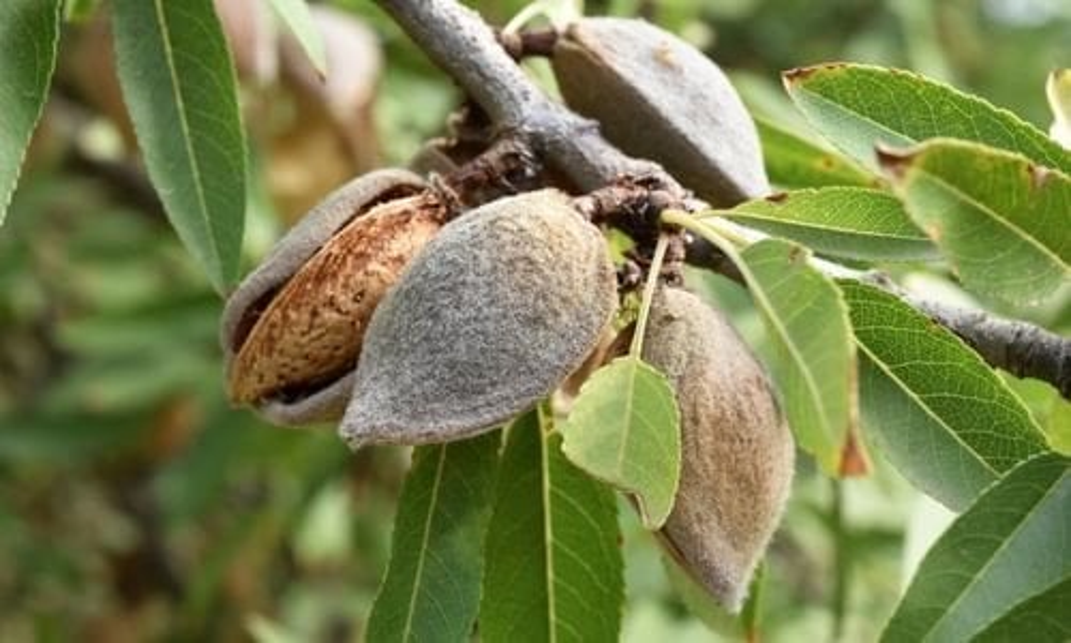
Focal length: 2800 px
Along its longest axis, how long is the small unripe almond at <720, 446>? Around 3.9 centimetres.
Along its longest axis, how long is the leaf stem at <647, 294>? Around 1.5 centimetres.
How far does the small unripe almond at <720, 446> lie from the point of view of this shot? Around 34.5 centimetres.
Estimate depth: the green leaf at <800, 339>. Around 31.4 centimetres.
